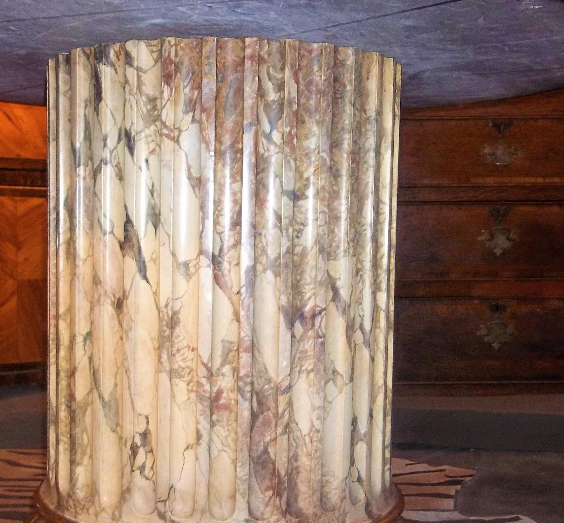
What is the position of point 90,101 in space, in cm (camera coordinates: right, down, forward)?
(-26, -22, 121)

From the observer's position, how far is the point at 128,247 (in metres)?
1.16

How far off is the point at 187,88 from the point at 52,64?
0.26m

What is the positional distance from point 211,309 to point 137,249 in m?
0.13

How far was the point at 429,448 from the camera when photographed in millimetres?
2749

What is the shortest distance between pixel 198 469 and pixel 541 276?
2041mm

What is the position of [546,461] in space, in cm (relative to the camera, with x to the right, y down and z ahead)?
(76, 57, 260)

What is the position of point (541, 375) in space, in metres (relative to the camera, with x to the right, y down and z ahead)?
(0.84, 0.37, 2.95)

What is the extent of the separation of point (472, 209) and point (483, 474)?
916 millimetres

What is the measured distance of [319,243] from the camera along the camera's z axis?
120 cm

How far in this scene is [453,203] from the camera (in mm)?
2955

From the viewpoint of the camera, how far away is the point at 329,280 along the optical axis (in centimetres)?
122

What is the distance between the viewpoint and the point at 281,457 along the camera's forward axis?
3.87ft

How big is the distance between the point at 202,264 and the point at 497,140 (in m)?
2.02

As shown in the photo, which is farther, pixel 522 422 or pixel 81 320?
pixel 522 422

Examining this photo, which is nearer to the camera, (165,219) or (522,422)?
(165,219)

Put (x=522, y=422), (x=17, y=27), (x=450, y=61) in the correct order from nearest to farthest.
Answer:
(x=17, y=27) → (x=450, y=61) → (x=522, y=422)

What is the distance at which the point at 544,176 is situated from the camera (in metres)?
2.96

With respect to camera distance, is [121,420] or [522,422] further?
[522,422]

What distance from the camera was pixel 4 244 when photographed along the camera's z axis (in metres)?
2.83

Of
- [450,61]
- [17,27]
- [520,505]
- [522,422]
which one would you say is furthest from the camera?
[522,422]

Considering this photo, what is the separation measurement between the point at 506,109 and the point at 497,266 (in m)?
0.50

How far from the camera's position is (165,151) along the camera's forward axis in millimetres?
1151
